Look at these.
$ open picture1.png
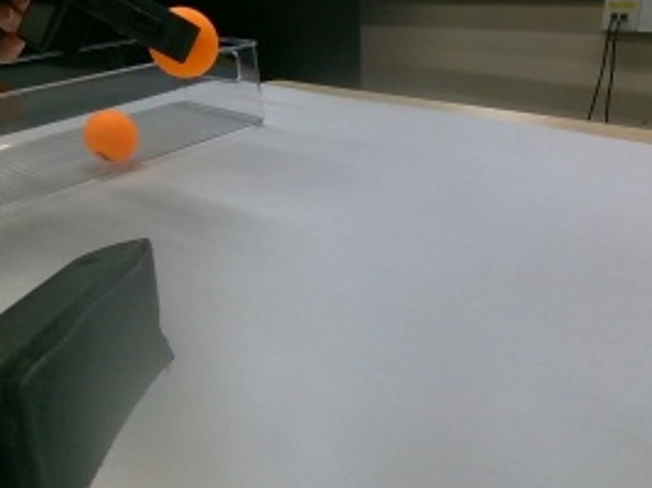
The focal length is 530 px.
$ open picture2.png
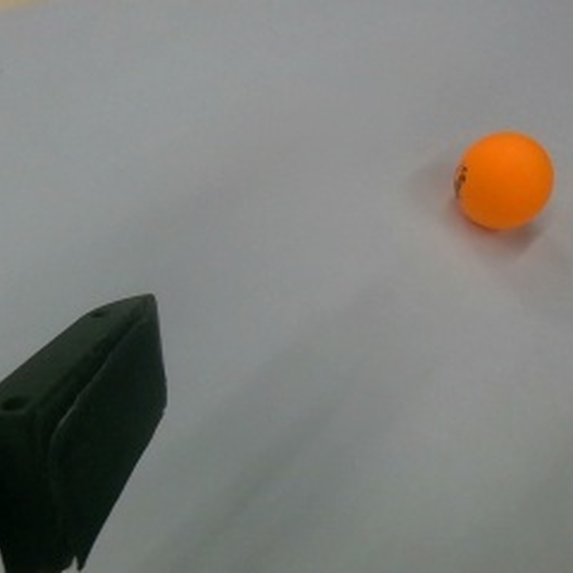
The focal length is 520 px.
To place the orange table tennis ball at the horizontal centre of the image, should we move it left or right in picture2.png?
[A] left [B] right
A
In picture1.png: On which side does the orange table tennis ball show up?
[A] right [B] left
B
